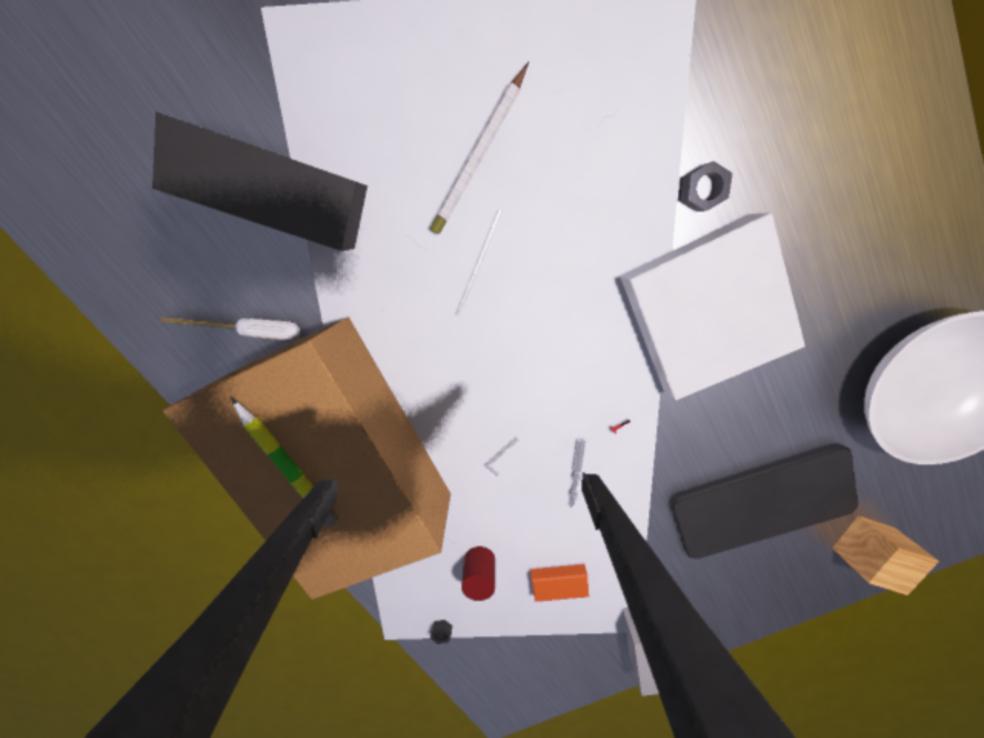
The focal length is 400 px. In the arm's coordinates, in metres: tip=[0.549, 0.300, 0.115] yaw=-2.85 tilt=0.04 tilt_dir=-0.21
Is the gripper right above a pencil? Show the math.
Pencil: pixel (478, 151)
Going straight down, the gripper lands at: (479, 346)
Gap right in the image ≈ 0.004 m
Gap up in the image ≈ 0.130 m
Image right, in the arm's axes = (cos(yaw), sin(yaw)) = (cos(-2.85), sin(-2.85)) = (-0.958, -0.287)
Image up, in the arm's axes = (-sin(yaw), cos(yaw)) = (0.287, -0.958)
Move = gap right * image right + gap up * image up = 0.004 * (-0.958, -0.287) + 0.130 * (0.287, -0.958) = (0.033, -0.126) m
Target = tip + move = (0.549, 0.300) + (0.033, -0.126) = (0.582, 0.174) m
Distance to move = sqrt(0.033^2 + (-0.126)^2) = 0.130 m
Lined up (within 0.02 m)? 0.130 >= 0.02, so no
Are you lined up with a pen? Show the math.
Pen: pixel (277, 455)
Going straight down, the gripper lands at: (479, 346)
Gap right in the image ≈ -0.123 m
Gap up in the image ≈ -0.047 m
Image right, in the arm's axes = (cos(yaw), sin(yaw)) = (cos(-2.85), sin(-2.85)) = (-0.958, -0.287)
Image up, in the arm's axes = (-sin(yaw), cos(yaw)) = (0.287, -0.958)
Move = gap right * image right + gap up * image up = -0.123 * (-0.958, -0.287) + (-0.047) * (0.287, -0.958) = (0.104, 0.080) m
Target = tip + move = (0.549, 0.300) + (0.104, 0.080) = (0.653, 0.380) m
Distance to move = sqrt(0.104^2 + 0.080^2) = 0.131 m
Lined up (within 0.02 m)? 0.131 >= 0.02, so no
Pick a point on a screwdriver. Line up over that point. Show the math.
Screwdriver: pixel (251, 328)
Going straight down, the gripper lands at: (479, 346)
Gap right in the image ≈ -0.162 m
Gap up in the image ≈ 0.018 m
Image right, in the arm's axes = (cos(yaw), sin(yaw)) = (cos(-2.85), sin(-2.85)) = (-0.958, -0.287)
Image up, in the arm's axes = (-sin(yaw), cos(yaw)) = (0.287, -0.958)
Move = gap right * image right + gap up * image up = -0.162 * (-0.958, -0.287) + 0.018 * (0.287, -0.958) = (0.160, 0.029) m
Target = tip + move = (0.549, 0.300) + (0.160, 0.029) = (0.709, 0.329) m
Distance to move = sqrt(0.160^2 + 0.029^2) = 0.163 m
Lined up already (within 0.02 m)? 0.163 >= 0.02, so no
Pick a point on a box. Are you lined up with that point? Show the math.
Box: pixel (325, 438)
Going straight down, the gripper lands at: (479, 346)
Gap right in the image ≈ -0.096 m
Gap up in the image ≈ -0.040 m
Image right, in the arm's axes = (cos(yaw), sin(yaw)) = (cos(-2.85), sin(-2.85)) = (-0.958, -0.287)
Image up, in the arm's axes = (-sin(yaw), cos(yaw)) = (0.287, -0.958)
Move = gap right * image right + gap up * image up = -0.096 * (-0.958, -0.287) + (-0.040) * (0.287, -0.958) = (0.080, 0.066) m
Target = tip + move = (0.549, 0.300) + (0.080, 0.066) = (0.629, 0.366) m
Distance to move = sqrt(0.080^2 + 0.066^2) = 0.104 m
Lined up (within 0.02 m)? 0.104 >= 0.02, so no
